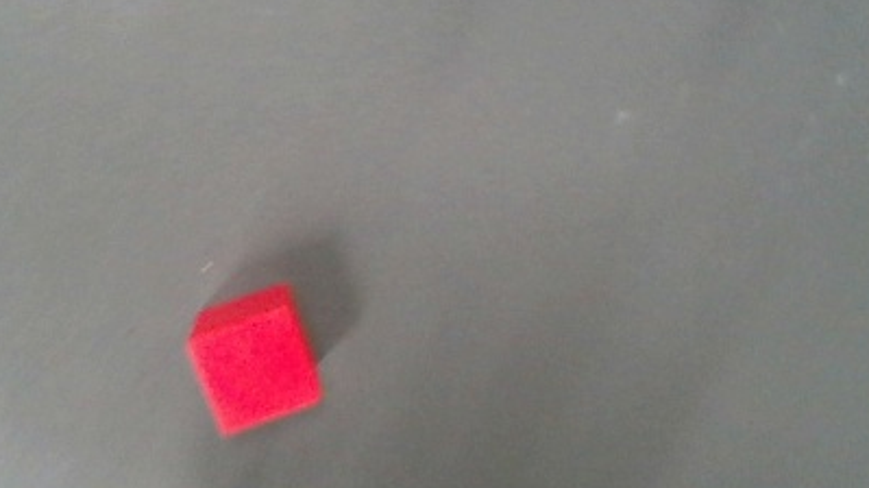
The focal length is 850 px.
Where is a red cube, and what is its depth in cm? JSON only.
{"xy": [247, 345], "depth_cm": 27.0}
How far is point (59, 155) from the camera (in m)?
0.293
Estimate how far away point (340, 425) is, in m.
0.324
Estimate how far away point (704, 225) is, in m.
0.322
